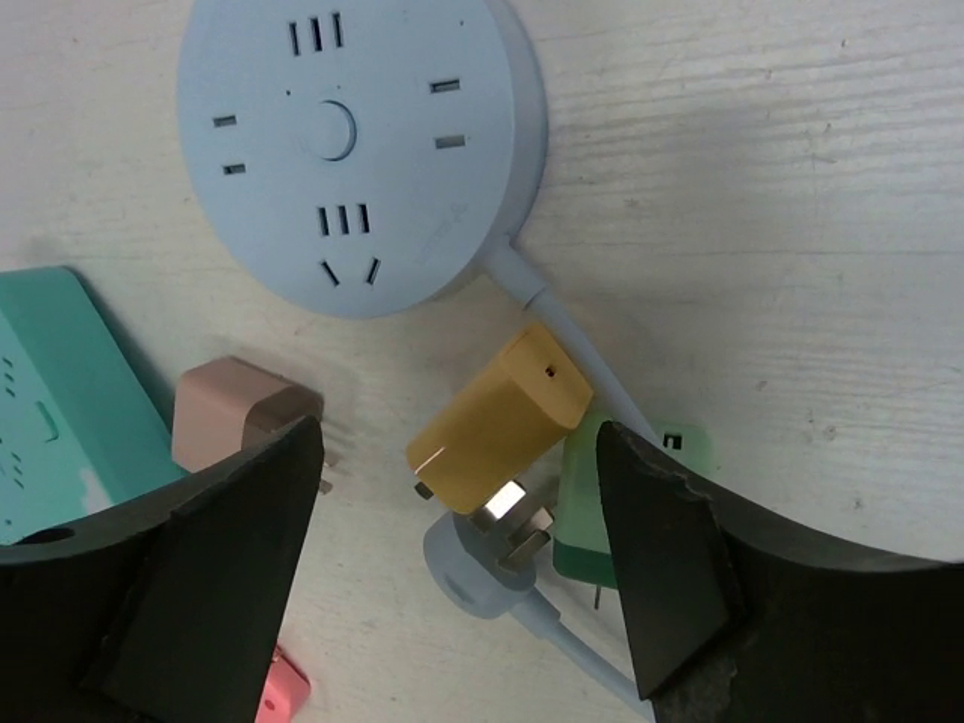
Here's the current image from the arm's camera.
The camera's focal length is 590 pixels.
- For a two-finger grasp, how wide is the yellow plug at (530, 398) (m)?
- The yellow plug at (530, 398): about 0.026 meters.
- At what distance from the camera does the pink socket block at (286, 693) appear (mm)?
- Around 256 millimeters.
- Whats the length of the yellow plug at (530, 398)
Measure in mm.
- It comes to about 52 millimeters.
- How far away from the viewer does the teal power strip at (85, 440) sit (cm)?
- About 20.4 centimeters from the camera.
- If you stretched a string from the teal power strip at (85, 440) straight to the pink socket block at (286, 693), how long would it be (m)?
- Straight line: 0.139 meters.
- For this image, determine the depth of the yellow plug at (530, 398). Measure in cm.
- About 14.7 centimeters from the camera.
